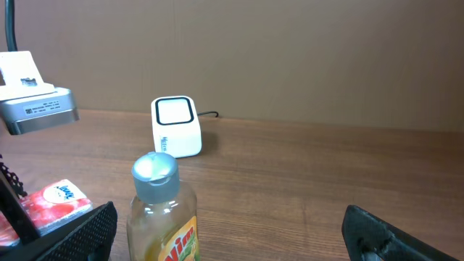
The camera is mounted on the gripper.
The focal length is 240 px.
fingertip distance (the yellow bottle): 8.6 cm
